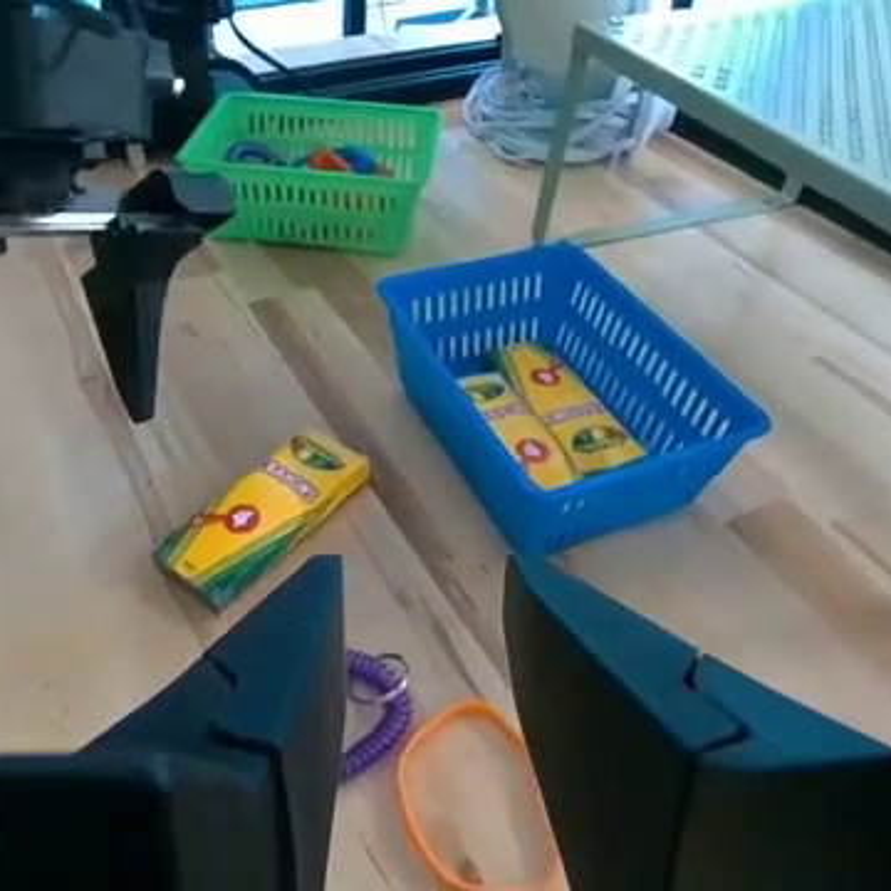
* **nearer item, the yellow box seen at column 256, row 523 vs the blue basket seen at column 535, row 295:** The yellow box
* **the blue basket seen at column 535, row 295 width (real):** 11.7 centimeters
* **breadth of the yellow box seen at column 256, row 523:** 3.8 centimeters
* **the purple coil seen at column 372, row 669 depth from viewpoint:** 29.0 centimeters
